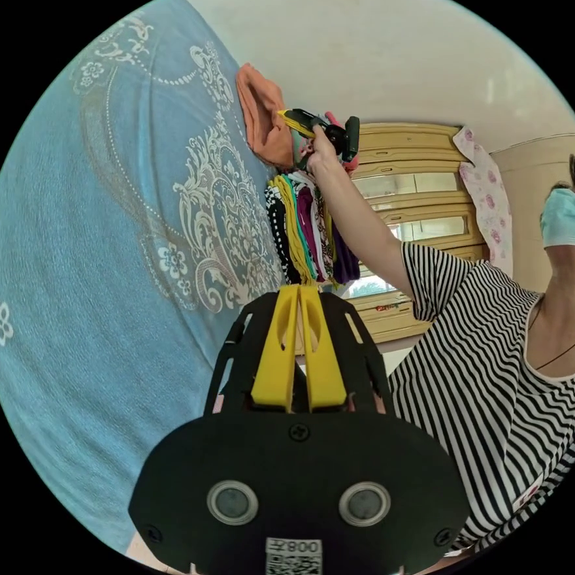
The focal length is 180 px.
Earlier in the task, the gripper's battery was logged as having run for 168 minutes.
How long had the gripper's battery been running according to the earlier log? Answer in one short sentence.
It had been running for 168 minutes.
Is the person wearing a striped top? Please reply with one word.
Yes
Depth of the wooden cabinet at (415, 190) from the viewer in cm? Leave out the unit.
163.3
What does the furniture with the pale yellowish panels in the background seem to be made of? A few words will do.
Wood, by the look of it
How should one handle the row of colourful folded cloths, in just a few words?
Lift gently, keeping the folds neat
